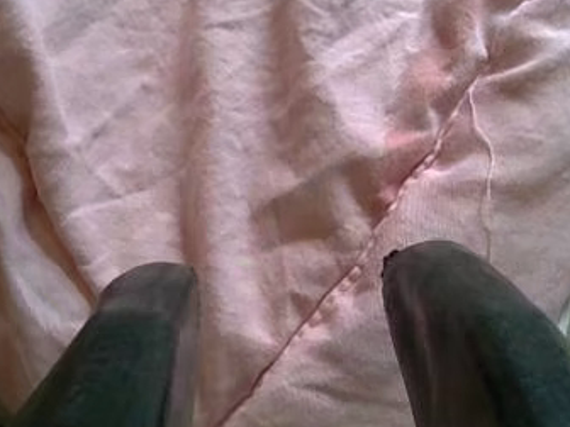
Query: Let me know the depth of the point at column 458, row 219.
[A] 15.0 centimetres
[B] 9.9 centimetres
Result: [A] 15.0 centimetres
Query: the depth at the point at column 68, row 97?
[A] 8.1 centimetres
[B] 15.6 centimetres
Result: [B] 15.6 centimetres
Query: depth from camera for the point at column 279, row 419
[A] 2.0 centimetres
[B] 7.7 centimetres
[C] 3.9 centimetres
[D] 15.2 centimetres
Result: [D] 15.2 centimetres
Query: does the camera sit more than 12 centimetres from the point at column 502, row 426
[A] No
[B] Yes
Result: [A] No
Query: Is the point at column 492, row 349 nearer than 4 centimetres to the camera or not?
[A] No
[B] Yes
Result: [A] No
